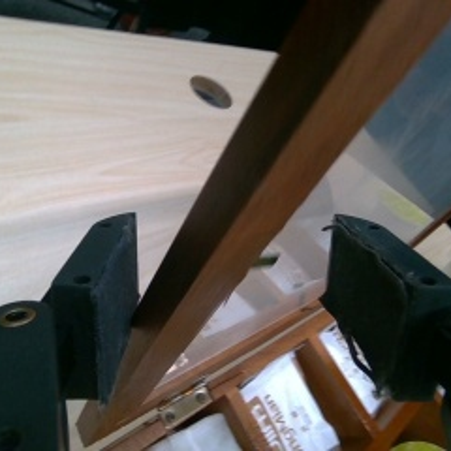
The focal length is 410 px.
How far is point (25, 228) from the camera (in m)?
0.231
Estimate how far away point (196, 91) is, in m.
0.408
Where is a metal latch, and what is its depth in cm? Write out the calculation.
Location: (194, 399)
Endpoints: (161, 420), (208, 392)
Span in the image = √((208 − 161)² + (420 − 392)²) = 55 px
Actual span ≈ 2.3 cm
Depth = focal length × actual span / span in the image = 410 × 2.3 / 55 = 17.1 cm
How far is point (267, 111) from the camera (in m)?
0.062
